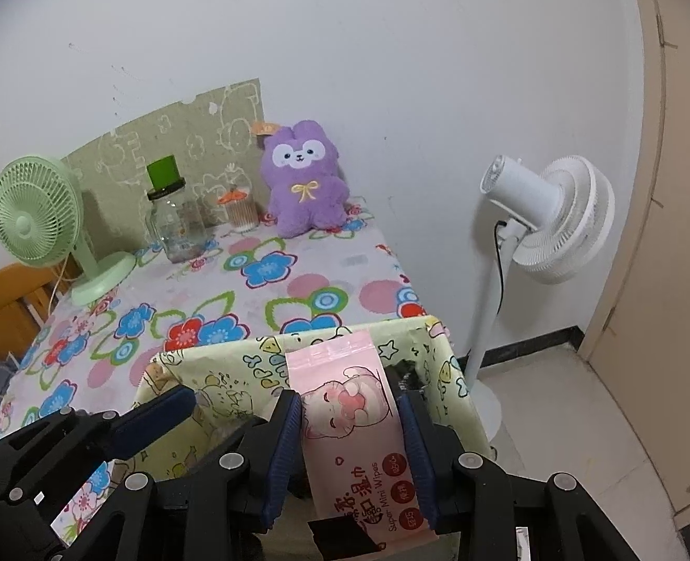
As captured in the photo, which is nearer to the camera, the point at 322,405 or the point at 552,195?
the point at 322,405

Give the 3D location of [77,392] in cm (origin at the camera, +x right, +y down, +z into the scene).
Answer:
(-35.7, 13.4, 29.6)

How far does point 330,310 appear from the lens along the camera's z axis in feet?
1.207

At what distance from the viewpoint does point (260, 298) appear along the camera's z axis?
405 mm

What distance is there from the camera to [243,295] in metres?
0.417

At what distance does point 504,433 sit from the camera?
2.934ft

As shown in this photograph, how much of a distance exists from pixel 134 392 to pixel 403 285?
1.139 feet

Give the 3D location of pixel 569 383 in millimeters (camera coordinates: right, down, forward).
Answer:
(891, 378, 996)

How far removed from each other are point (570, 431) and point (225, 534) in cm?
122.9

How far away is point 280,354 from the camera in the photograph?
195mm

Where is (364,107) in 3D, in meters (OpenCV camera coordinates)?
(0.037, -0.347, 0.576)

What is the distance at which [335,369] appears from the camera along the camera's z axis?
0.423ft

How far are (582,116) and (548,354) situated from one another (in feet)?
3.130

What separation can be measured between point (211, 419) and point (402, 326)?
0.549 ft

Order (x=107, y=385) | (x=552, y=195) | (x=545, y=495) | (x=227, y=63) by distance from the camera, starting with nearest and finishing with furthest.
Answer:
(x=545, y=495) → (x=107, y=385) → (x=227, y=63) → (x=552, y=195)

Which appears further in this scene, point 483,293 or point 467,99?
point 483,293

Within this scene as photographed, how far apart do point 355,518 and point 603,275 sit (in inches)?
48.70

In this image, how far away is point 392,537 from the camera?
0.292ft

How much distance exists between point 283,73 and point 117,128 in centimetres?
36.1

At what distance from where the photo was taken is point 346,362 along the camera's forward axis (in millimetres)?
130

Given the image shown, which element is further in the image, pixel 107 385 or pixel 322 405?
pixel 107 385

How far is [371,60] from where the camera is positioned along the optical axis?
1.712 feet

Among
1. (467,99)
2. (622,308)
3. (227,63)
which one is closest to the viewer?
(227,63)
